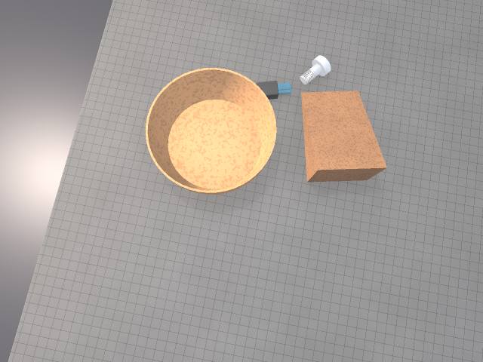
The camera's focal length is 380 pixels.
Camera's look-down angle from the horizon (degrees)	79°
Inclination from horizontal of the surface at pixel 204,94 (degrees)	70°
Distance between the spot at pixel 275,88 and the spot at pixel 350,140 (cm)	11 cm
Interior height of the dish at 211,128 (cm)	5 cm
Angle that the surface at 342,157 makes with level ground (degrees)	30°
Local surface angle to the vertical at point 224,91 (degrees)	18°
